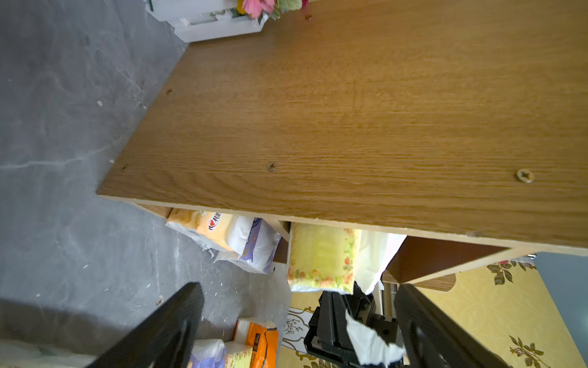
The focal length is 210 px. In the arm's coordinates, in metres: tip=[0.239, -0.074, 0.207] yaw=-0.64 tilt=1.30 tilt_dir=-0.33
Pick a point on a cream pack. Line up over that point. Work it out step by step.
Cream pack: at (203, 226)
Spot straight below the gripper: (30, 239)
Offset right in the picture ~ 0.099 m
Offset up in the picture ~ -0.022 m, ignoring height (the point only appears above the landing spot because of the viewpoint)
Picture right, in the arm's axes = (cos(yaw), sin(yaw)) = (cos(-0.64), sin(-0.64)) = (0.802, -0.597)
Picture up, in the arm's axes = (-sin(yaw), cos(yaw)) = (0.597, 0.802)
Move = offset right * picture right + offset up * picture up = 0.099 * (0.802, -0.597) + (-0.022) * (0.597, 0.802) = (0.066, -0.077) m
Target = tip + move = (0.239, -0.074) + (0.066, -0.077) = (0.305, -0.151) m
Length of the move = sqrt(0.066**2 + (-0.077)**2) = 0.101 m
Already lined up (within 0.02 m)? 0.101 >= 0.02, so no
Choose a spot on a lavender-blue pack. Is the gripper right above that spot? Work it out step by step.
Lavender-blue pack: at (257, 243)
Spot straight below the gripper: (30, 239)
Offset right in the picture ~ 0.188 m
Offset up in the picture ~ -0.080 m
Picture right, in the arm's axes = (cos(yaw), sin(yaw)) = (cos(-0.64), sin(-0.64)) = (0.802, -0.597)
Picture up, in the arm's axes = (-sin(yaw), cos(yaw)) = (0.597, 0.802)
Move = offset right * picture right + offset up * picture up = 0.188 * (0.802, -0.597) + (-0.080) * (0.597, 0.802) = (0.103, -0.176) m
Target = tip + move = (0.239, -0.074) + (0.103, -0.176) = (0.342, -0.250) m
Length of the move = sqrt(0.103**2 + (-0.176)**2) = 0.204 m
Lined up (within 0.02 m)? 0.204 >= 0.02, so no
